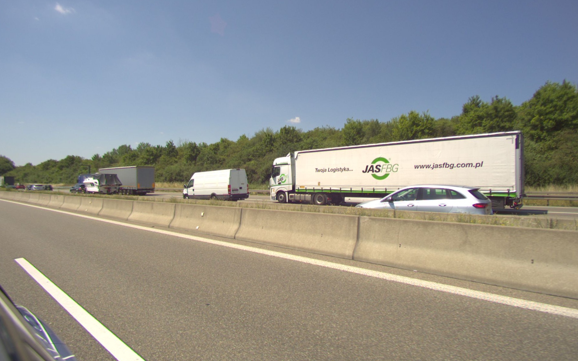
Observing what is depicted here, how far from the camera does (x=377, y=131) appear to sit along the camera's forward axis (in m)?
46.7

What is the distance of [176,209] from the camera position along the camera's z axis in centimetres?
1036

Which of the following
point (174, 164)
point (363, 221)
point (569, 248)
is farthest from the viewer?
point (174, 164)

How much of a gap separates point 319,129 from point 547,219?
5244 cm

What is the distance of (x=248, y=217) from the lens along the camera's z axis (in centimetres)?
792

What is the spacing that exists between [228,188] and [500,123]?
3149cm

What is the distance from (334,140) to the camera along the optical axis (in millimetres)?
52195

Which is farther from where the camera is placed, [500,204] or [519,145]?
[519,145]

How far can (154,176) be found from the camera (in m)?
42.1

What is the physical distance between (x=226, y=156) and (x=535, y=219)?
2367 inches

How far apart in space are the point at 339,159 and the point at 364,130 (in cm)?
3202

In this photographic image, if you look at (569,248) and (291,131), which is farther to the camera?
(291,131)

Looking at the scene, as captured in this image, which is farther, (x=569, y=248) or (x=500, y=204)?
(x=500, y=204)

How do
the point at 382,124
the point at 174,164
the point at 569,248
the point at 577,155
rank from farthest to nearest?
1. the point at 174,164
2. the point at 382,124
3. the point at 577,155
4. the point at 569,248

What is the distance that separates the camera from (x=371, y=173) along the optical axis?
1894 centimetres

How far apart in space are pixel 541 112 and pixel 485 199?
31.1 meters

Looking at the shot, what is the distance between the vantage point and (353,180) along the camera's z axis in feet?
64.8

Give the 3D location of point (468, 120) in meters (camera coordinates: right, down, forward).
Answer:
(21.60, -7.04, 36.79)

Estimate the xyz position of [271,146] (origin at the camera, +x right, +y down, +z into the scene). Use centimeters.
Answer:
(-335, -639, 5939)

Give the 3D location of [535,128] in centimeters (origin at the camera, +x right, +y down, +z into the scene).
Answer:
(2553, -521, 3183)

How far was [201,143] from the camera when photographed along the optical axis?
3027 inches

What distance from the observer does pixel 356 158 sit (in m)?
19.6

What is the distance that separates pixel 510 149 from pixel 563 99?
84.3 ft
